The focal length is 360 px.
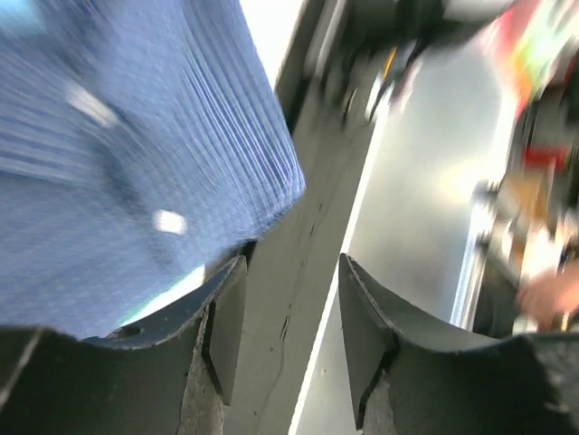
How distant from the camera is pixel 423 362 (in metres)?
0.05

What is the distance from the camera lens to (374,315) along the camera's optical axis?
0.08 meters

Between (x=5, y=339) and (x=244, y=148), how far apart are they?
233 millimetres

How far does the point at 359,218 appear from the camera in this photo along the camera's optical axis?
1.347 ft

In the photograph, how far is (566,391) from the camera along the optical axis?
30 millimetres

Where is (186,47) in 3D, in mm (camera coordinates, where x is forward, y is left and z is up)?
(216, 66, 105)

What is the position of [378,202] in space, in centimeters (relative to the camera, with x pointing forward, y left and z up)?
(43.6, -10.3, 2.0)

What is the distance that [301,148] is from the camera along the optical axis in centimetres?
34.0

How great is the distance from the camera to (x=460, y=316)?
25.16 inches

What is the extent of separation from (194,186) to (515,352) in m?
0.21

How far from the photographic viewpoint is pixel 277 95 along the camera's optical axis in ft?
1.05

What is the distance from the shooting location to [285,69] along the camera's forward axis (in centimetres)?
32.4

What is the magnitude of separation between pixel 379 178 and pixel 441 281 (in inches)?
9.76

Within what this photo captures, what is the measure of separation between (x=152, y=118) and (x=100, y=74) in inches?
1.25

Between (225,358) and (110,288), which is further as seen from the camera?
(110,288)

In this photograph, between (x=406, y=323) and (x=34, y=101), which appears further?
(x=34, y=101)

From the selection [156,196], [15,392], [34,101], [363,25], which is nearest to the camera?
[15,392]
